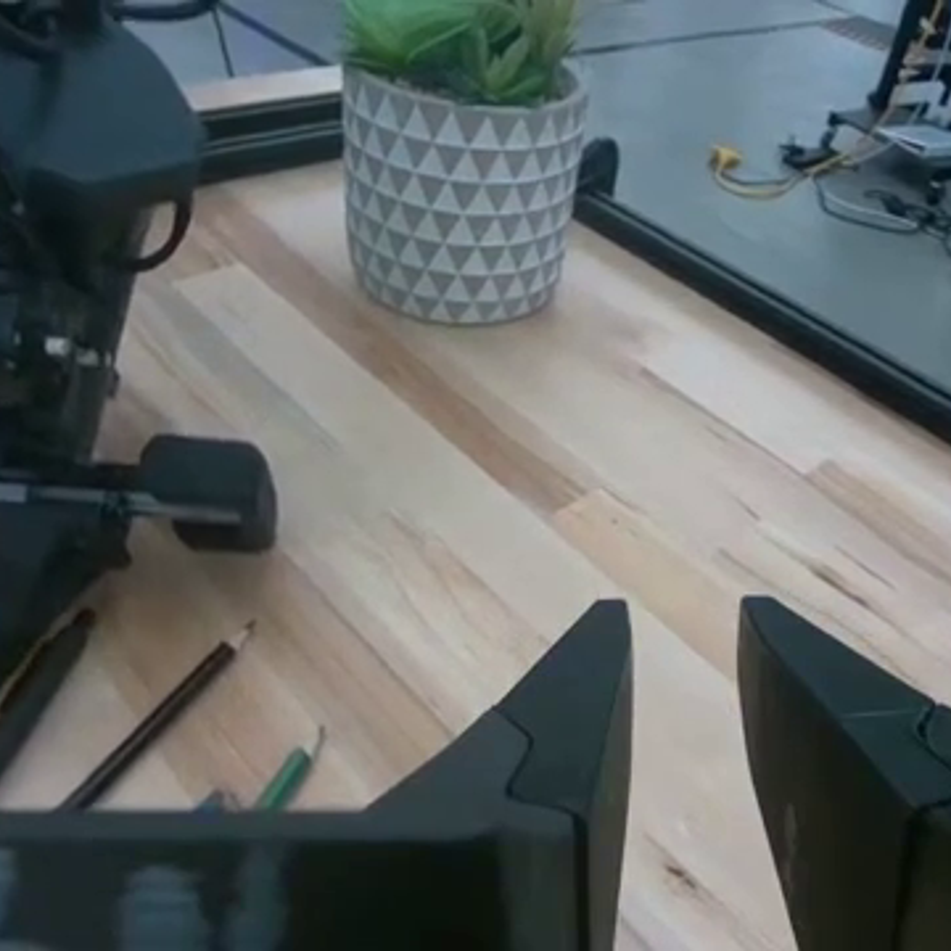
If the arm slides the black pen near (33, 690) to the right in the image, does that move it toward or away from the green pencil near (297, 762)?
toward

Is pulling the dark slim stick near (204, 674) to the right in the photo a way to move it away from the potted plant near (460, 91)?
no

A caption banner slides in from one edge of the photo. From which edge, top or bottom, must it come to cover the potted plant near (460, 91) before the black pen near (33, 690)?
top

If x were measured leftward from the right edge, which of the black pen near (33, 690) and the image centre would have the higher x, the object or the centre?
the object

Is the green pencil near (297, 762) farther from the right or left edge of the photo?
right

